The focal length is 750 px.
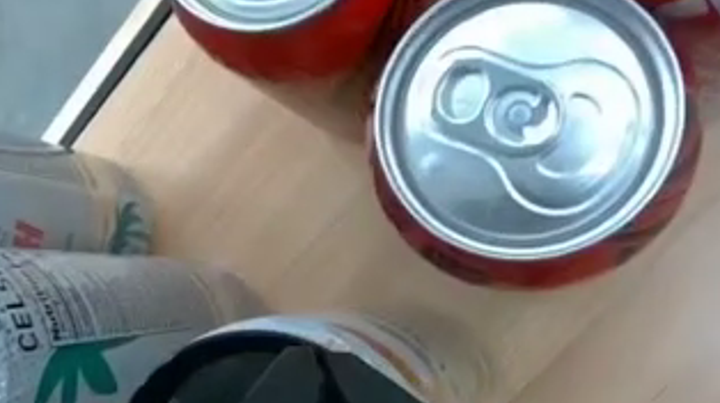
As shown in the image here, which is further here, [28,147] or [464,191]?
[28,147]

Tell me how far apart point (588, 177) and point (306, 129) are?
6.18 inches

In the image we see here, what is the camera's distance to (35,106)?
4.371 feet

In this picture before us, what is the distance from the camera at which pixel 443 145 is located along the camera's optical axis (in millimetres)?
145

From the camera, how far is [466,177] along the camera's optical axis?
14.4 cm

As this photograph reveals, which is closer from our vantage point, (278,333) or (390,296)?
(278,333)

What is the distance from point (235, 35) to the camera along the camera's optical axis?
0.16 metres

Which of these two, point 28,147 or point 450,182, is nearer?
point 450,182

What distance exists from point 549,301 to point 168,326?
129 mm

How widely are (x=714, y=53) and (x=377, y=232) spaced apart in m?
0.13

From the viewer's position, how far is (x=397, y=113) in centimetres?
14.9

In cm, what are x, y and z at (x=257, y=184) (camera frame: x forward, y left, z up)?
(28.4, 4.0, 0.6)

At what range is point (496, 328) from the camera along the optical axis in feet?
0.86

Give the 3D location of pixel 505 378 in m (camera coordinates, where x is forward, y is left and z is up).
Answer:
(0.260, -0.049, -0.061)

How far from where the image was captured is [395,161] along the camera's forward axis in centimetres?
14.8

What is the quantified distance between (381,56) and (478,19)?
3.1 cm

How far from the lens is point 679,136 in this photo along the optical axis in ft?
0.45

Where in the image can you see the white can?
[409, 360]
